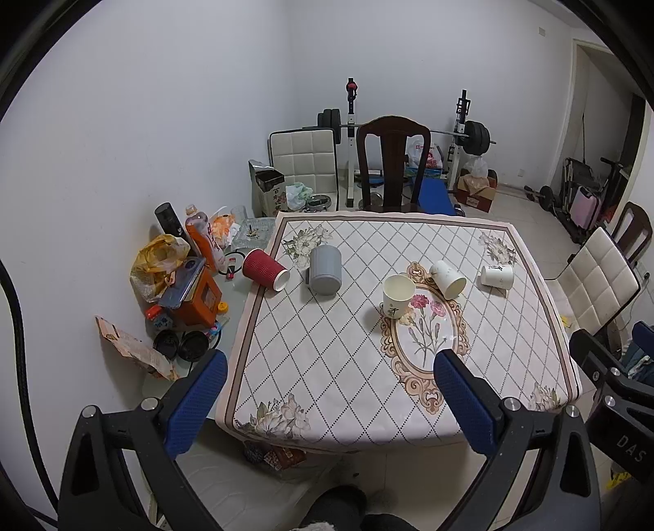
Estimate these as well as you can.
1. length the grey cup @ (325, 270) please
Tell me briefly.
Probably 12.8 cm.
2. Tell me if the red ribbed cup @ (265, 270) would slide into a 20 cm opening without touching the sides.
yes
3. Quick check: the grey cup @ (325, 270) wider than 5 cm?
yes
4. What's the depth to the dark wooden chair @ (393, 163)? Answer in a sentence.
The dark wooden chair @ (393, 163) sits about 126.3 cm away.
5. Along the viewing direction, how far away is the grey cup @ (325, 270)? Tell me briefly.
58.6 cm, roughly.
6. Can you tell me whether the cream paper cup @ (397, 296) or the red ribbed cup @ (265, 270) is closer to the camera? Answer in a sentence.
The cream paper cup is nearer the lens.
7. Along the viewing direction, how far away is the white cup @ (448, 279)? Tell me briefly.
Maybe 55.9 cm.
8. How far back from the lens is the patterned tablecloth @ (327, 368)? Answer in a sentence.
The depth is 50.4 cm.
